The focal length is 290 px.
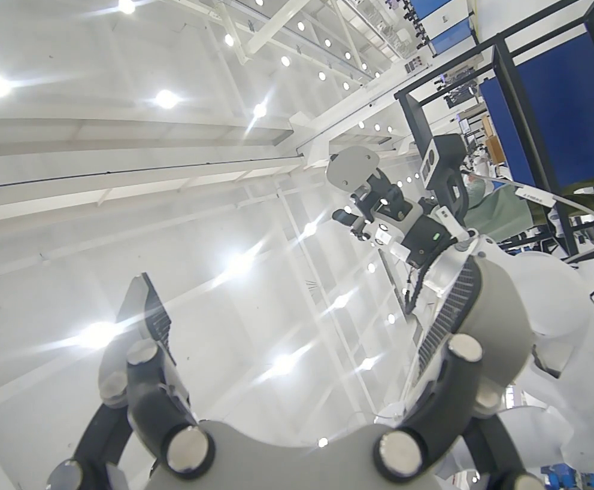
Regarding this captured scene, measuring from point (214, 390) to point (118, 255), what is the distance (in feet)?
8.177

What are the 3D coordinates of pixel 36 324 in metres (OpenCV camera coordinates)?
(-3.482, 1.061, 3.514)

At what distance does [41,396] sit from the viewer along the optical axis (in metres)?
3.356

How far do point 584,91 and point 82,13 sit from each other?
4.917m

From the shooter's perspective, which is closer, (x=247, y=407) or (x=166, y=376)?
(x=166, y=376)

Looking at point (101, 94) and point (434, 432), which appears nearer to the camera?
point (434, 432)

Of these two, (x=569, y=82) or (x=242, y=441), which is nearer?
(x=242, y=441)

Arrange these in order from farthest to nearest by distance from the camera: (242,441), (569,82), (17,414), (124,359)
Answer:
1. (17,414)
2. (569,82)
3. (124,359)
4. (242,441)

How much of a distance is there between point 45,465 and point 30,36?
17.231 ft

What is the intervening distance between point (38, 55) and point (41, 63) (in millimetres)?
81

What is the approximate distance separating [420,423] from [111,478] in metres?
0.077

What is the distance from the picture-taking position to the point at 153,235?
4.417m

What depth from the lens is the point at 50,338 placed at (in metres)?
3.558

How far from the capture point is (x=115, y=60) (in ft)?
11.870

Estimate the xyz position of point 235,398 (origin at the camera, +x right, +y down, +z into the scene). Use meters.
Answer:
(-0.876, 2.285, 4.079)

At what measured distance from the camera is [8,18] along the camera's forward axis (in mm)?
2772

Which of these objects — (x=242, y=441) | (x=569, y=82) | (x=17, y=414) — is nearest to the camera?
(x=242, y=441)

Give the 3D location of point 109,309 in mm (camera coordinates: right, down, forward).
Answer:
(-2716, 934, 3990)

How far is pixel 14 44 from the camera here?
2856 millimetres

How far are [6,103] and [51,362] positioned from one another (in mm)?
3229

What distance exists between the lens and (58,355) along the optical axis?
356.1 cm

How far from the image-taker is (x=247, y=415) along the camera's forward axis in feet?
13.451

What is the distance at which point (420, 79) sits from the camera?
112.1 centimetres
